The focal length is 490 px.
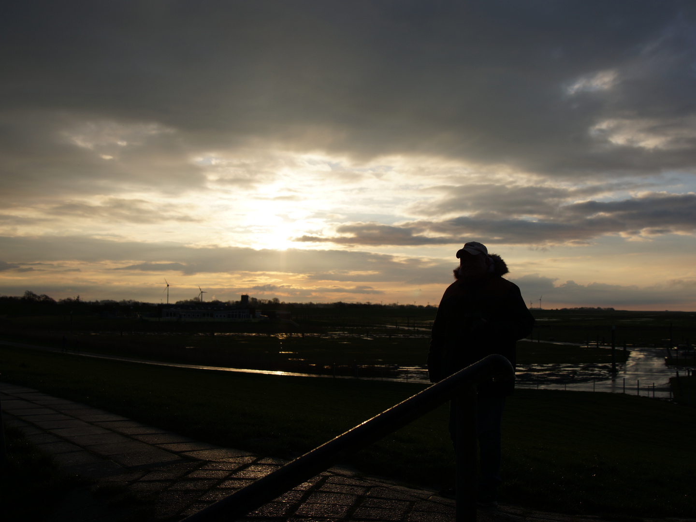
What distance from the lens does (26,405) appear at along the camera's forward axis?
7797 mm

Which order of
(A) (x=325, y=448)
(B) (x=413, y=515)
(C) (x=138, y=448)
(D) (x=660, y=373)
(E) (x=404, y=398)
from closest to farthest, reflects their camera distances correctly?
1. (A) (x=325, y=448)
2. (B) (x=413, y=515)
3. (C) (x=138, y=448)
4. (E) (x=404, y=398)
5. (D) (x=660, y=373)

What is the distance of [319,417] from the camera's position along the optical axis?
10622 millimetres

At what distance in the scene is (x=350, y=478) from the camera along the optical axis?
4.48m

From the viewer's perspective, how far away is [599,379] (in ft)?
141

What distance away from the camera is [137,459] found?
4907 millimetres

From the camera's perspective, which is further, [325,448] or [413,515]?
[413,515]

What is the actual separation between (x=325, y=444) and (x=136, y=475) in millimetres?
3602

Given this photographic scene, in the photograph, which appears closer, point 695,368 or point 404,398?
point 404,398

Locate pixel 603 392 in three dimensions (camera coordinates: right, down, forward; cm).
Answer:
(1612, 831, 3060)

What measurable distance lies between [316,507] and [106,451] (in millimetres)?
2779

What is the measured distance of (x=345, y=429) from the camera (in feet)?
24.1

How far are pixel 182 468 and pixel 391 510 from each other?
82.7 inches

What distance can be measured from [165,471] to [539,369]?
50167 millimetres

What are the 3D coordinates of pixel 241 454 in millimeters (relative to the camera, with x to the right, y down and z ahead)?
(-1136, 2074, 5253)

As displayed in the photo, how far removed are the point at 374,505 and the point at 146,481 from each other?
6.58ft

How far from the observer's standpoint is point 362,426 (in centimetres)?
161

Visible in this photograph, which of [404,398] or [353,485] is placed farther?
[404,398]

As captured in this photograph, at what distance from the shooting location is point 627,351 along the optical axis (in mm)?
74747

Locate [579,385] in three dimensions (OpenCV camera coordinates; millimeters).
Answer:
(18212, 9818, 38280)

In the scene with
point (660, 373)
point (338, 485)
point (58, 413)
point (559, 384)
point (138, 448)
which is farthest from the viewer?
point (660, 373)

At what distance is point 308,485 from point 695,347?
303ft

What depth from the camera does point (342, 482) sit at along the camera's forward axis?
4320 millimetres
